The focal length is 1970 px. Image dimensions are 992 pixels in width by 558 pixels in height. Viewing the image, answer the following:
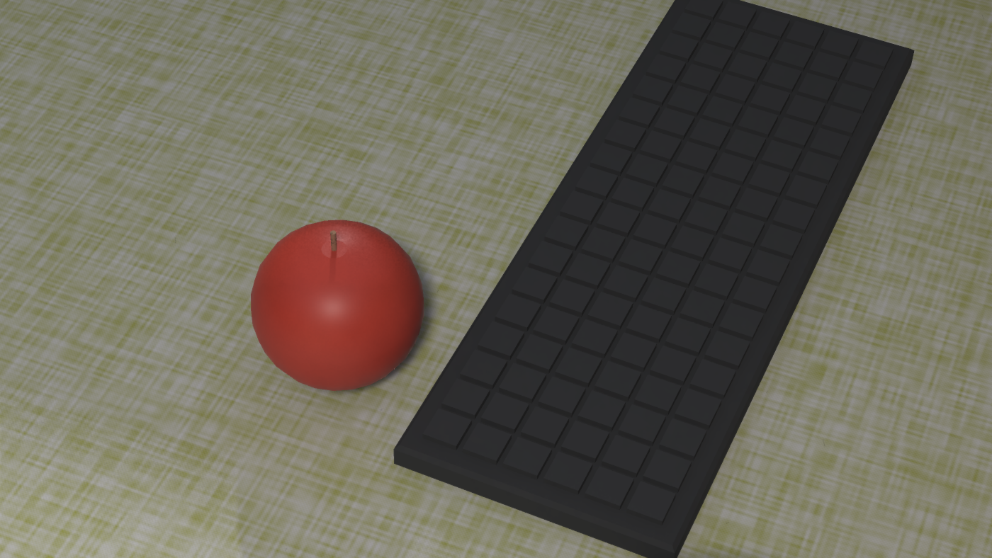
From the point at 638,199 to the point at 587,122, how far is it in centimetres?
7.9

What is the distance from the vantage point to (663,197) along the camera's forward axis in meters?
0.96

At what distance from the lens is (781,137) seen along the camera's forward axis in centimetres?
98.8

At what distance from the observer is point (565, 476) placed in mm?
838

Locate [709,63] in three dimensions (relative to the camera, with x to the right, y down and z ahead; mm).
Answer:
(111, -112, 1027)

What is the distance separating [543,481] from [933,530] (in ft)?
0.55

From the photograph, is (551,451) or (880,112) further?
(880,112)

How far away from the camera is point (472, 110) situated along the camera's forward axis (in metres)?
1.02

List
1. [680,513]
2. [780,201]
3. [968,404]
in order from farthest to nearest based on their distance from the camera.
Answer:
[780,201]
[968,404]
[680,513]

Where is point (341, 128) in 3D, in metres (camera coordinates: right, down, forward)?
(-0.080, -0.077, 1.013)

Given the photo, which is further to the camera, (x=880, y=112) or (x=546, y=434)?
(x=880, y=112)

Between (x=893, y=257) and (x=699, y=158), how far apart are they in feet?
0.35

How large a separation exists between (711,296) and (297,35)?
291 millimetres

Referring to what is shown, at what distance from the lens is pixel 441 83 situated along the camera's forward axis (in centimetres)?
103.9

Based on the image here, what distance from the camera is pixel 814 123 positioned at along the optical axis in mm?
997

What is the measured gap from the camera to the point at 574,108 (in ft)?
3.37

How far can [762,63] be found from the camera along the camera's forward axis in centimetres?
102.7
